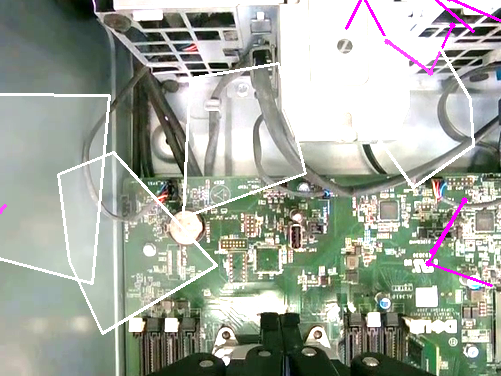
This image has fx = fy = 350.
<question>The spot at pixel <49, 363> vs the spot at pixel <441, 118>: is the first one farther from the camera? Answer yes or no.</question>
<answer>No</answer>
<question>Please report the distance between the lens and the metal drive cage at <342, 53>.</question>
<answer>132 mm</answer>
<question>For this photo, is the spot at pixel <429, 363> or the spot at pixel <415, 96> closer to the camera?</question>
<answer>The spot at pixel <429, 363></answer>
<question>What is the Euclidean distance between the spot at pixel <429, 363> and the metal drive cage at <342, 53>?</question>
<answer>162 mm</answer>
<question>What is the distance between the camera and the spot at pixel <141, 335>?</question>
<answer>205 mm</answer>
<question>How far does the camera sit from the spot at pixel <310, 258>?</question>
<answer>213 mm</answer>
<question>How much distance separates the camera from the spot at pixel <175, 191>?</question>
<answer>217 mm</answer>
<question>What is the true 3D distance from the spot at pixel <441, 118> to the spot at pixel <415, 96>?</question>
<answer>34 mm</answer>
